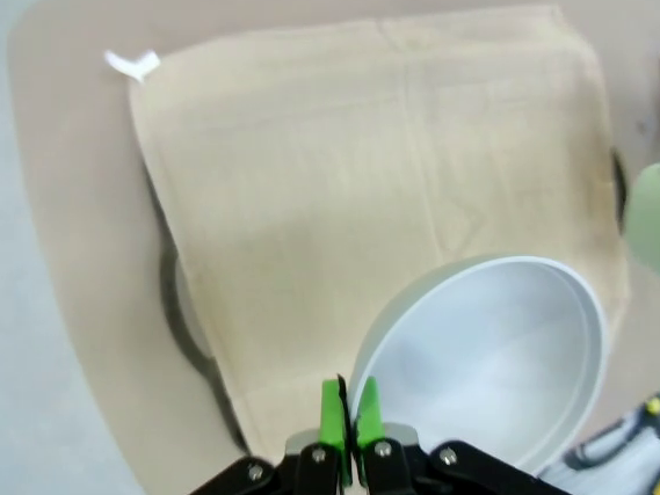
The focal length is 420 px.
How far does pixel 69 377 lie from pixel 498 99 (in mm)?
457

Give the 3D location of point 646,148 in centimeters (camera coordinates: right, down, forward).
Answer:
(42.0, -13.1, 43.6)

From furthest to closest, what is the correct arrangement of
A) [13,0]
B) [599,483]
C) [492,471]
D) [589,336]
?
[599,483] → [13,0] → [589,336] → [492,471]

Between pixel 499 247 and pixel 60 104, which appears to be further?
pixel 499 247

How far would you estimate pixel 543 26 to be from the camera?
1.223 feet

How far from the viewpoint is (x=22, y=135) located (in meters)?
0.270

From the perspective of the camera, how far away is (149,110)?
0.292 m

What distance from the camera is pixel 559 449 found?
6.34 inches

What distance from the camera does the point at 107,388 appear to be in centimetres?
30.9

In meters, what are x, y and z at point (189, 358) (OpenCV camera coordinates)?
(-0.114, 0.091, 0.322)

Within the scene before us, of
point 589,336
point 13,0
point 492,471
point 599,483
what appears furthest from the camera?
point 599,483

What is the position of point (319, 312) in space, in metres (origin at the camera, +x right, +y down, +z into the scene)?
(-0.008, 0.053, 0.338)

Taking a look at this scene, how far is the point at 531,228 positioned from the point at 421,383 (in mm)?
270

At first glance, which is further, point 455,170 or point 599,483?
point 599,483

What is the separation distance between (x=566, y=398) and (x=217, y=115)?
288 mm

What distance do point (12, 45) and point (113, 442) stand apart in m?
0.363

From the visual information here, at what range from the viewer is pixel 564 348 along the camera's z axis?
0.538ft

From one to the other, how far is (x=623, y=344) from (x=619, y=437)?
0.380 metres

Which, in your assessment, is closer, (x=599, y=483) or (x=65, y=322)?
(x=65, y=322)

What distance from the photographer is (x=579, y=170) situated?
1.248 ft

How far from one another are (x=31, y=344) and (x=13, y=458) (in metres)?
0.138

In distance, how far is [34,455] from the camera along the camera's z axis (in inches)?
11.72

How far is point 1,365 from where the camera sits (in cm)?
28.4
